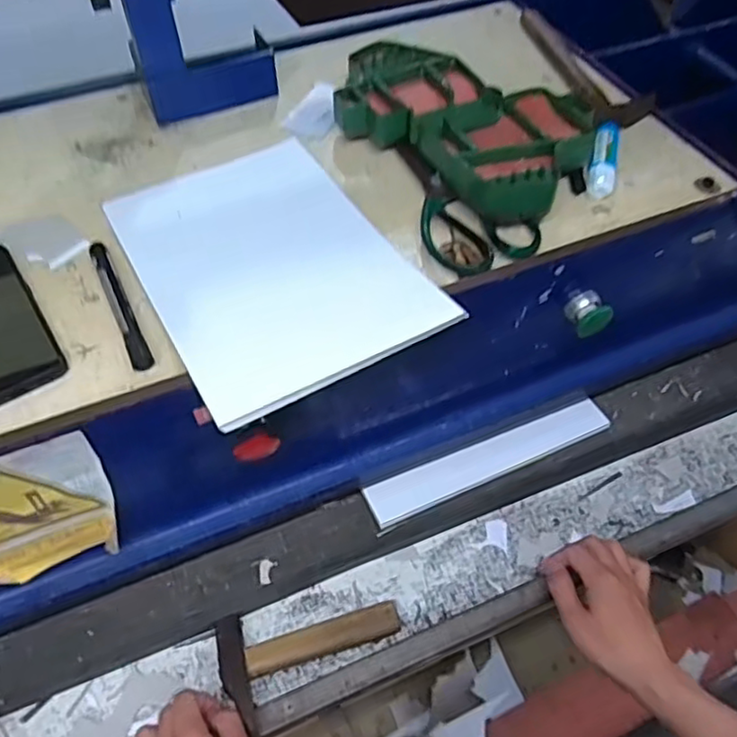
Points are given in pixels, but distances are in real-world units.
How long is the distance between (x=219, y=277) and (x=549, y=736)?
4.134ft

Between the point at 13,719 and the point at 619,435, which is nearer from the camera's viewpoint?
the point at 13,719

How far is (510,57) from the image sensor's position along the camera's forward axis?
0.75m

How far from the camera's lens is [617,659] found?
1.779ft

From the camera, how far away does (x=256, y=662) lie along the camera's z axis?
596 mm

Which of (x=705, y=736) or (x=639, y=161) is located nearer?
(x=705, y=736)

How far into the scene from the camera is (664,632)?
1.49 m

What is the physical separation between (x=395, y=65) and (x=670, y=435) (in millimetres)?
515

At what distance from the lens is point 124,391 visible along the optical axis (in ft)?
1.56

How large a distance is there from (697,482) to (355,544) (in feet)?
1.27

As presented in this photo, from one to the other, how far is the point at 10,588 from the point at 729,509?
69.8cm

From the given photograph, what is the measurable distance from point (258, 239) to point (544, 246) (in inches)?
9.70

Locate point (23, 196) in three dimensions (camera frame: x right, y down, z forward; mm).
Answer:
(-320, -160, 609)

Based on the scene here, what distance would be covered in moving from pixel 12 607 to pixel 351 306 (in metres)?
0.40

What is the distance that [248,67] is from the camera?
2.205 ft

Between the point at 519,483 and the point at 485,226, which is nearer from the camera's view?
the point at 485,226

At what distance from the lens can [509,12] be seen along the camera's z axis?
0.81m

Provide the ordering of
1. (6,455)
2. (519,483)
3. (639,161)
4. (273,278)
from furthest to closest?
(519,483), (639,161), (273,278), (6,455)

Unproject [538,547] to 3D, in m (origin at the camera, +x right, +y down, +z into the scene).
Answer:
(0.178, 0.187, 0.685)

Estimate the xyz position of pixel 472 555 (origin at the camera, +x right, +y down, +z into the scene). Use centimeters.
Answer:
(10.8, 19.5, 68.3)

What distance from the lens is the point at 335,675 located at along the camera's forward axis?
595 millimetres

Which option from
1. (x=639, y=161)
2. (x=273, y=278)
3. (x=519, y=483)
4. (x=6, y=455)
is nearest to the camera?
(x=6, y=455)

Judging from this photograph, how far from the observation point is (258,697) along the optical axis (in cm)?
60.2
